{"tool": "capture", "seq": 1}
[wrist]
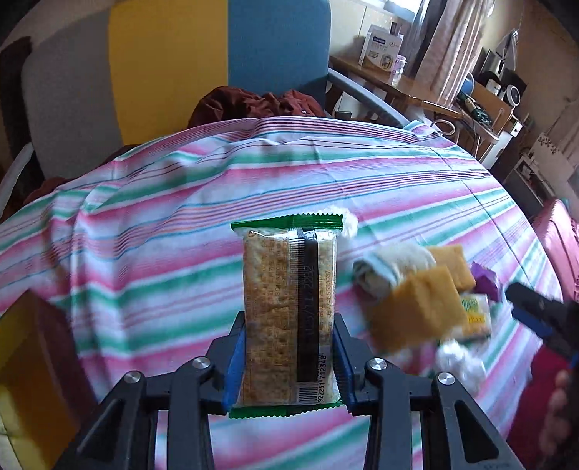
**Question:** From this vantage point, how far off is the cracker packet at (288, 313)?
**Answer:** 10.4 centimeters

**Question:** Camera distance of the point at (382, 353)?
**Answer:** 18.4 centimeters

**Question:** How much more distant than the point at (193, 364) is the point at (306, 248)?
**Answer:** 4.0 centimeters

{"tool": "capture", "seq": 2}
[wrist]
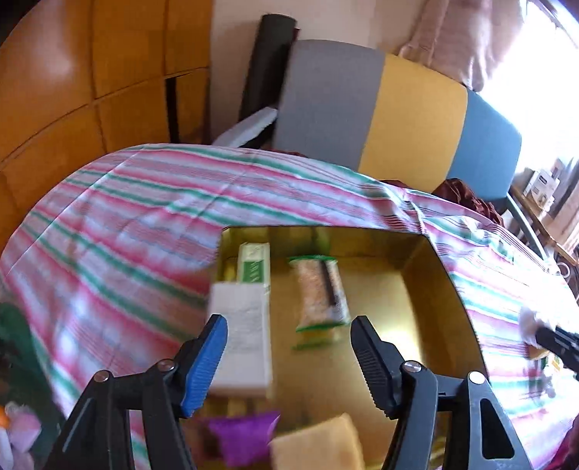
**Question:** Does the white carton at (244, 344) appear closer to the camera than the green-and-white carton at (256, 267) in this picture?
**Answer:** yes

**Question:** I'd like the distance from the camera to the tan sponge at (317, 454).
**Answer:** 11.5 centimeters

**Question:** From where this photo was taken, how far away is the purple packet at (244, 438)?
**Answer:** 12.1 centimeters

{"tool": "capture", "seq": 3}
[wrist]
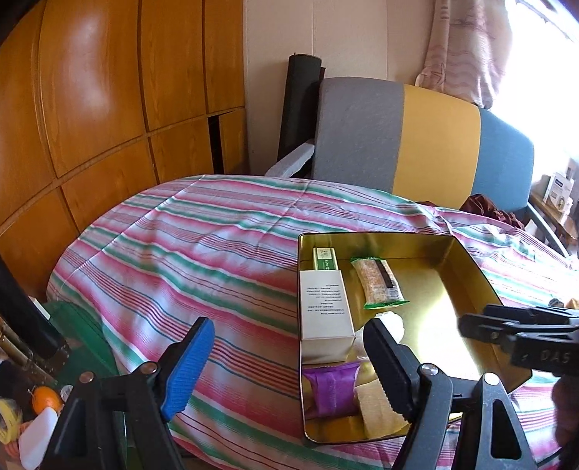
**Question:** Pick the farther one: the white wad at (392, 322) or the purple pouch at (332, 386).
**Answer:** the white wad

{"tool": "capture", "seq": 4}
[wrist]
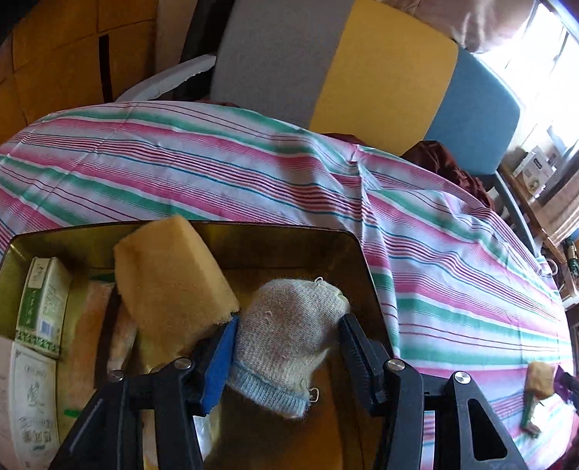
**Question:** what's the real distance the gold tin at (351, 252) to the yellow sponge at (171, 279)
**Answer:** 10.4 centimeters

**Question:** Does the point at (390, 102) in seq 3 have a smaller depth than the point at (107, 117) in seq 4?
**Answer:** no

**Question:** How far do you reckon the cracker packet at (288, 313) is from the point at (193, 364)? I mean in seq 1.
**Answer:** 4.9 centimeters

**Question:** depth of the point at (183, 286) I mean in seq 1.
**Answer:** 19.4 centimeters

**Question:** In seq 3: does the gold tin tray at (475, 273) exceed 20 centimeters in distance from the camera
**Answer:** yes

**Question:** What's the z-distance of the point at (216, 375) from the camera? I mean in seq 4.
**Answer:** 7.1 centimeters

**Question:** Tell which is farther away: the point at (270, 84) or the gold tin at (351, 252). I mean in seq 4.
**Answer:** the point at (270, 84)

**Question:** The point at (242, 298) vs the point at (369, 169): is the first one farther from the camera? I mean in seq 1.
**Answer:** no

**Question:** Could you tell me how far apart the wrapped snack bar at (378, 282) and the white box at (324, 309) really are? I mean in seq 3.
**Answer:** 10.4 centimeters

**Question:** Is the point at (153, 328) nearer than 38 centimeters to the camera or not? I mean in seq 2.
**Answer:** yes

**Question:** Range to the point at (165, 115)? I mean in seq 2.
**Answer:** 87.0 centimeters

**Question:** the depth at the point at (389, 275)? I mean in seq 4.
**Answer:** 18.5 centimeters

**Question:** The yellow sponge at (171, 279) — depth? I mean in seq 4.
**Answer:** 9.1 centimeters

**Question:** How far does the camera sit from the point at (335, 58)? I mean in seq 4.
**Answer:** 57.5 centimeters

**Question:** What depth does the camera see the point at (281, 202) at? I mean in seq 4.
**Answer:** 22.5 centimeters

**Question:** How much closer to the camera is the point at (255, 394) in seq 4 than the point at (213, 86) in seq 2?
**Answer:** 103.5 centimeters

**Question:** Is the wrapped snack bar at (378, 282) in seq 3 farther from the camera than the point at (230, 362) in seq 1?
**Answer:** yes

